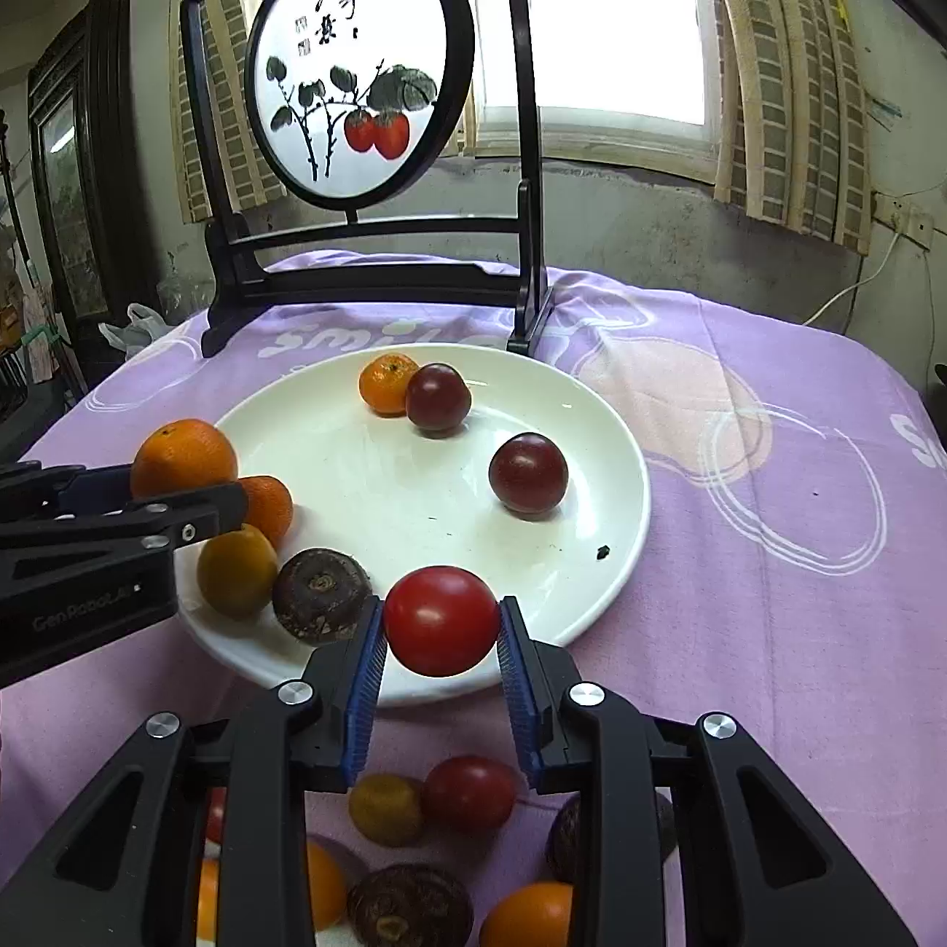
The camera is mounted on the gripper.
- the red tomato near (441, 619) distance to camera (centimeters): 10.5
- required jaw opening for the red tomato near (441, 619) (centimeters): 3.0
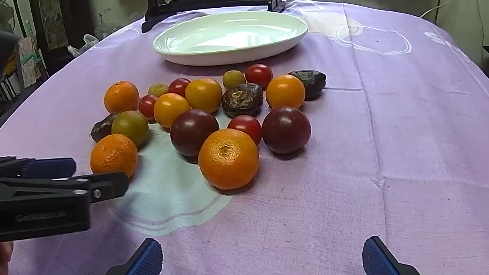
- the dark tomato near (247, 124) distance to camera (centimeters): 20.0
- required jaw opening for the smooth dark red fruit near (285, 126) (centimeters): 3.8
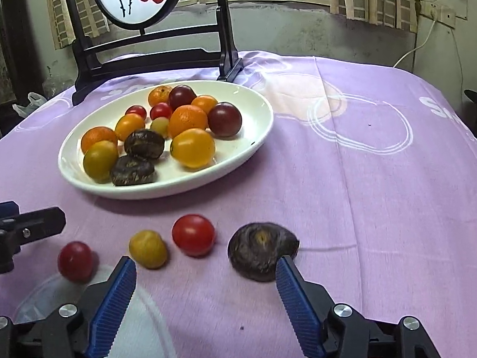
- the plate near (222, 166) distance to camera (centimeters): 19.9
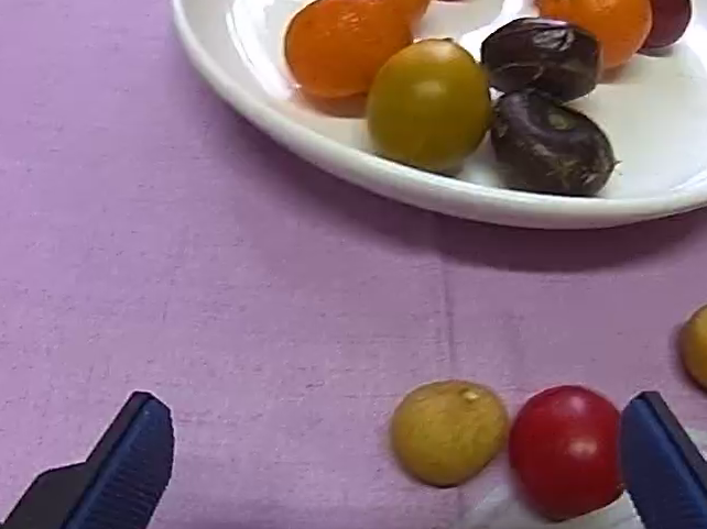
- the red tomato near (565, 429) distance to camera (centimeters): 14.9
